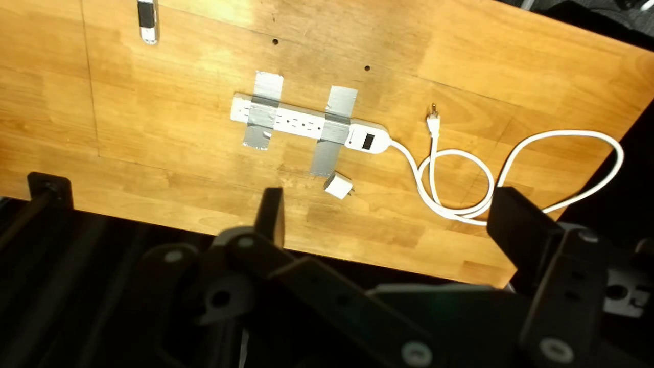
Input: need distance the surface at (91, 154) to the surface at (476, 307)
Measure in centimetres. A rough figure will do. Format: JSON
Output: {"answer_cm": 83}
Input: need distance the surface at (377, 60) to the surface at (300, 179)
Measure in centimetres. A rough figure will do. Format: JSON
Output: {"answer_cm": 28}
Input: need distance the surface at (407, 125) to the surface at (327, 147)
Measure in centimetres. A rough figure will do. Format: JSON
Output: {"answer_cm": 16}
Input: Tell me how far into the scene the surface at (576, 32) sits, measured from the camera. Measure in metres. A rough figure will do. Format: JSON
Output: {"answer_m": 0.63}
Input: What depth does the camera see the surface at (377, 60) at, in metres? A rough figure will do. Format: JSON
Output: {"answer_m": 0.65}
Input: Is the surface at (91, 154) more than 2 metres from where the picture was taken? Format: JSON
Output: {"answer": false}
